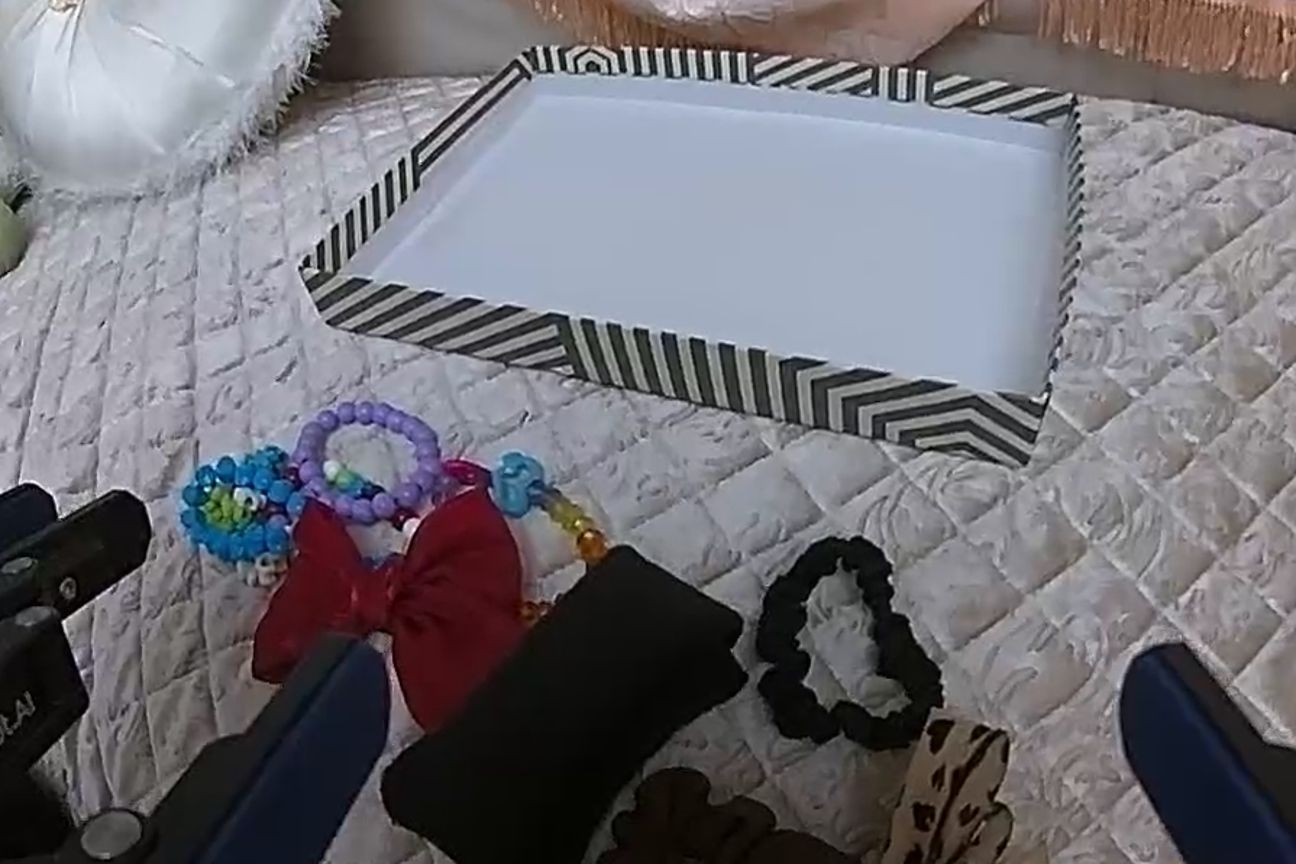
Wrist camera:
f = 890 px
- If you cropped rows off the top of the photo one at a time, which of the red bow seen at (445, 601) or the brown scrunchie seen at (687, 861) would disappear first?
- The red bow
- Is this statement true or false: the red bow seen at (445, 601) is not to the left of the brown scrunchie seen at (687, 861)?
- False
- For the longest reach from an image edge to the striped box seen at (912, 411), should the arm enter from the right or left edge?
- Left
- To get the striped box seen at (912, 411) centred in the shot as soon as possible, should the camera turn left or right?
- Right
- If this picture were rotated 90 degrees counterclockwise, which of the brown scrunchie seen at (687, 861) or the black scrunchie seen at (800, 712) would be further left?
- The black scrunchie
